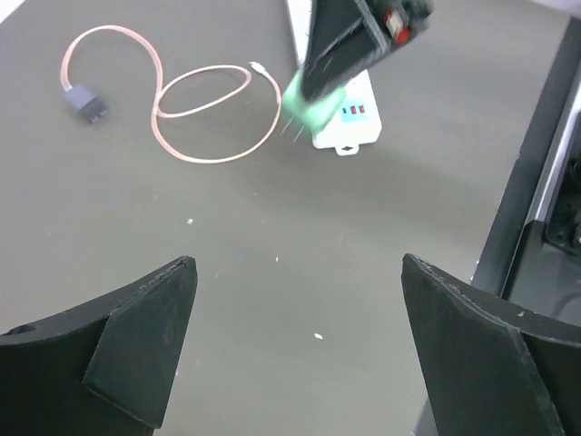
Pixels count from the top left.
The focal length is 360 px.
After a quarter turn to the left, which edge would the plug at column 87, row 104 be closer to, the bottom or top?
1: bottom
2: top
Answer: 1
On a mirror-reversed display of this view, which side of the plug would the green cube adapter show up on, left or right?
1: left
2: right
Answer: 1
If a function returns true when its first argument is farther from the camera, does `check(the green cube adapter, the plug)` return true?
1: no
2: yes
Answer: 1
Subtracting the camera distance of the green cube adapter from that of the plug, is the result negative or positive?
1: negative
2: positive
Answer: 2
